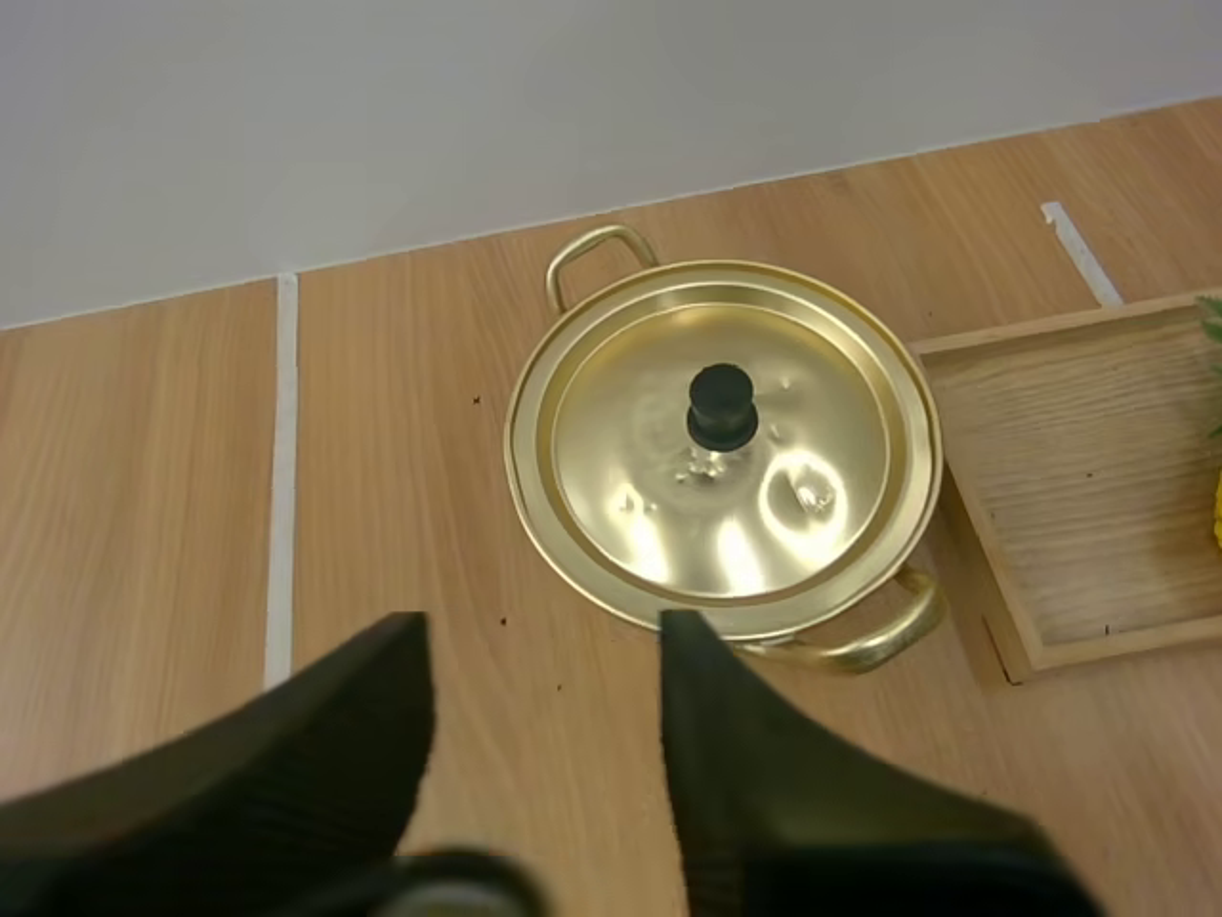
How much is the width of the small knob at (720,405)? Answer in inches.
About 0.9in
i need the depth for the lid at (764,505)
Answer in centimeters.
About 27.6cm
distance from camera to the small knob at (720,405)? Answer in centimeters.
About 26.7cm
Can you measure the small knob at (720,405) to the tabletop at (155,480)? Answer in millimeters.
About 307mm
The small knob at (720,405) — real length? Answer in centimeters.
About 3.4cm
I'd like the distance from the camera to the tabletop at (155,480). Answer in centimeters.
About 38.7cm
